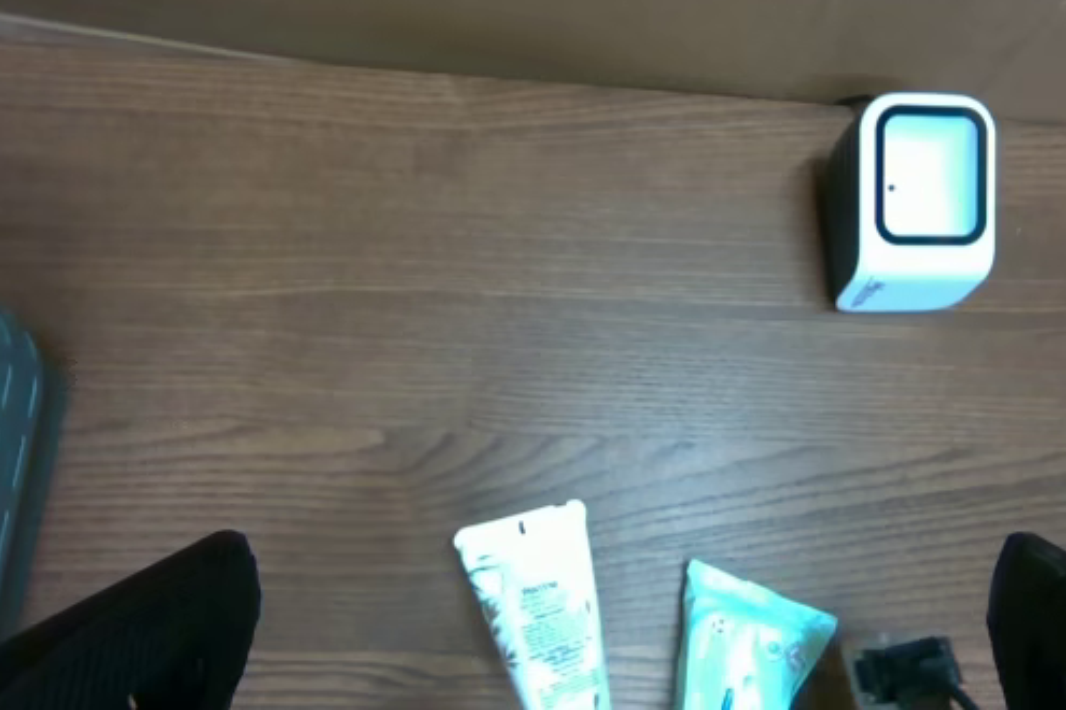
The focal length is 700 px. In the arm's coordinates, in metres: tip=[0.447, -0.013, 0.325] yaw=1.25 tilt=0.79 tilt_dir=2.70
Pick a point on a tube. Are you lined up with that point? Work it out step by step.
Tube: pixel (526, 551)
Where the gripper would land if it went straight down: (537, 563)
Gap right in the picture ≈ -0.006 m
Gap up in the picture ≈ 0.006 m
Picture right, in the arm's axes = (cos(yaw), sin(yaw)) = (cos(1.25), sin(1.25)) = (0.315, 0.949)
Picture up, in the arm's axes = (-sin(yaw), cos(yaw)) = (-0.949, 0.315)
Move = gap right * picture right + gap up * picture up = -0.006 * (0.315, 0.949) + 0.006 * (-0.949, 0.315) = (-0.008, -0.004) m
New position = tip + move = (0.447, -0.013) + (-0.008, -0.004) = (0.439, -0.017) m
Length of the move = sqrt((-0.008)^2 + (-0.004)^2) = 0.009 m
Lined up (within 0.02 m)? 0.009 < 0.02, so yes
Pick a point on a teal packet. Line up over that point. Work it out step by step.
Teal packet: pixel (754, 637)
Where the gripper would land if it went straight down: (537, 563)
Gap right in the picture ≈ 0.122 m
Gap up in the picture ≈ -0.038 m
Picture right, in the arm's axes = (cos(yaw), sin(yaw)) = (cos(1.25), sin(1.25)) = (0.315, 0.949)
Picture up, in the arm's axes = (-sin(yaw), cos(yaw)) = (-0.949, 0.315)
Move = gap right * picture right + gap up * picture up = 0.122 * (0.315, 0.949) + (-0.038) * (-0.949, 0.315) = (0.074, 0.104) m
New position = tip + move = (0.447, -0.013) + (0.074, 0.104) = (0.521, 0.091) m
Length of the move = sqrt(0.074^2 + 0.104^2) = 0.128 m
Lined up already (within 0.02 m)? 0.128 >= 0.02, so no
